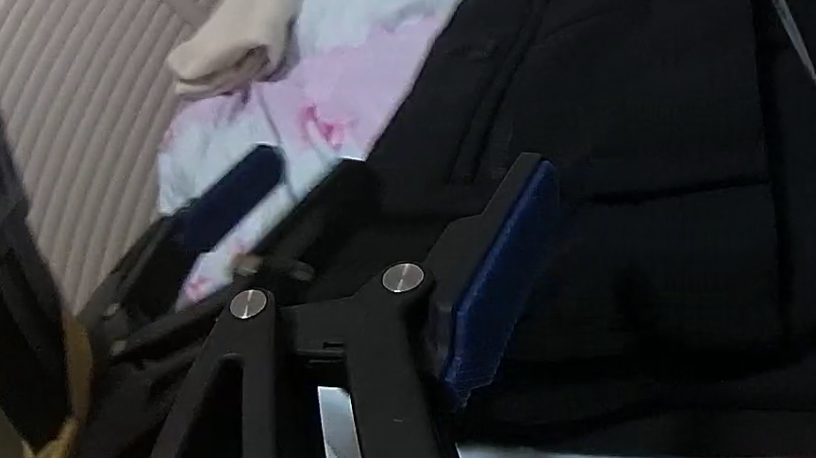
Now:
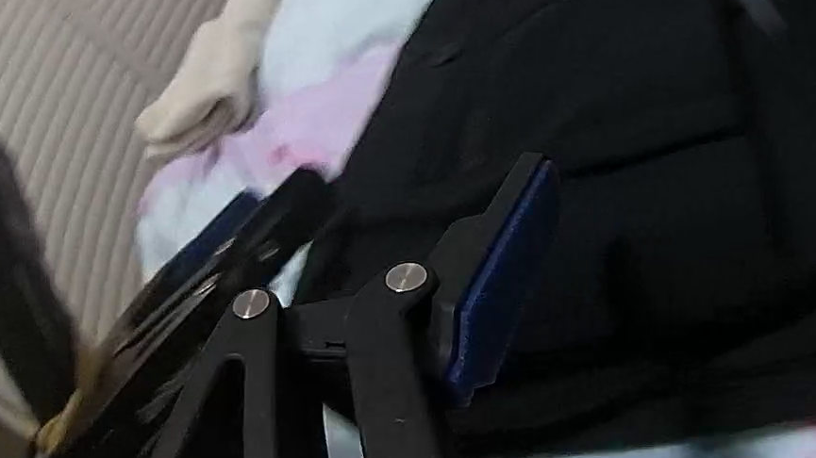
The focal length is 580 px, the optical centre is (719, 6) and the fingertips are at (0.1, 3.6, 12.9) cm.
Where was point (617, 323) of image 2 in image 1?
[624, 345]
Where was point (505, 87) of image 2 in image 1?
[539, 96]
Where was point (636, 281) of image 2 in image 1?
[645, 307]
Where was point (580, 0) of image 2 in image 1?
[623, 18]
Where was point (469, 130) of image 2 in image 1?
[495, 135]
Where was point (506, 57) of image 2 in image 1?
[543, 66]
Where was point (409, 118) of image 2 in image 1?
[440, 111]
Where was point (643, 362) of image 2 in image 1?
[646, 378]
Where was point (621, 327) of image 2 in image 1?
[627, 348]
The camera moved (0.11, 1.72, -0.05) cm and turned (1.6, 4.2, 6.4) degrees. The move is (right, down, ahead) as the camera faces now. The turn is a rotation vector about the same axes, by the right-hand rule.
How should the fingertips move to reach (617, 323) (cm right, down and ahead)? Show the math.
Match in image 1: (624, 345)
Lens distortion: too large to triangulate
Depth by eye: about 13.9 cm
Right of the camera: about -2.8 cm
Down from the camera: about 8.6 cm
Offset = (right, down, depth) - fingertips = (-2.8, 8.6, 13.9) - (0.1, 3.6, 12.9) = (-2.9, 5.0, 1.0) cm
Would closing now pinch that exact spot? no
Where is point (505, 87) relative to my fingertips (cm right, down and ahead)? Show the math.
Match in image 1: (539, 96)
Lens distortion: small
Without the rotation = (539, 96) rotated by (-1.6, -4.2, -6.4) degrees = (503, 138)
Parallax in y = 138 - 87 = 51 px
Pixels from centre = 138 - 6 = 132 px
Depth = (focal length * move down - pixels from centre * move ahead) / parallax = (580 * 1.72 - 132 * (-0.05)) / 51 = (997.6 - (-6.6)) / 51 = 1004.2 / 51 = 19.7 cm
Right of the camera: about -7.7 cm
Down from the camera: about 2.9 cm
Offset = (right, down, depth) - fingertips = (-7.7, 2.9, 19.7) - (0.1, 3.6, 12.9) = (-7.8, -0.7, 6.8) cm
Would closing now pinch that exact spot? no
